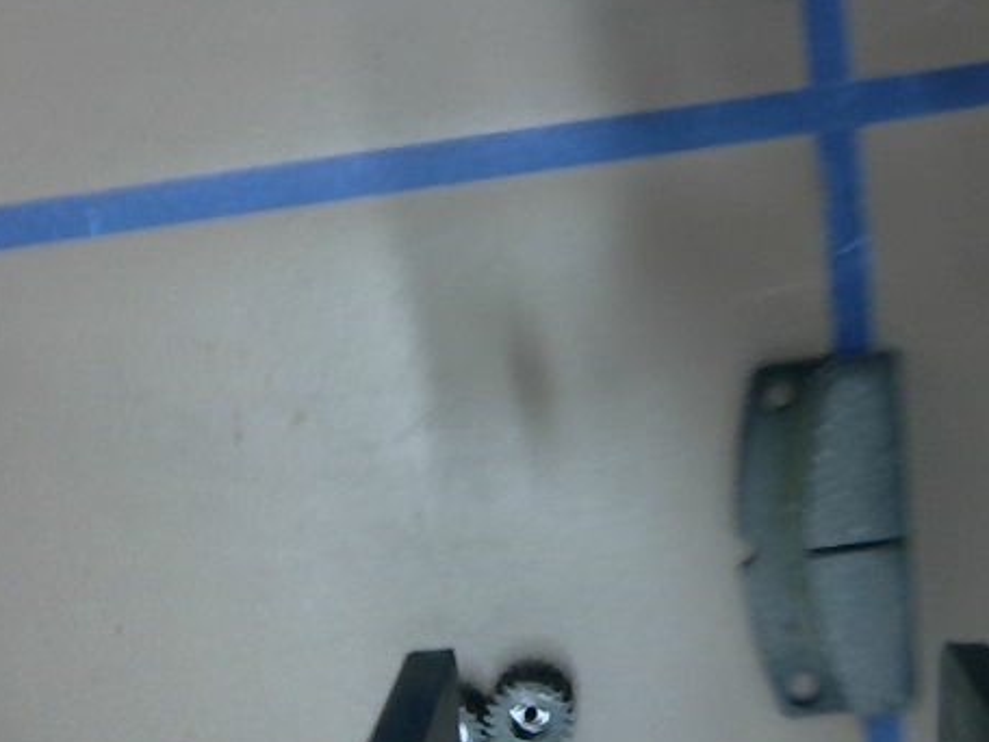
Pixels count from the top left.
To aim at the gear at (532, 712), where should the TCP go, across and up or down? Left by 3.5 cm, down by 5.1 cm
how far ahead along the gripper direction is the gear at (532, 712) 8.9 cm
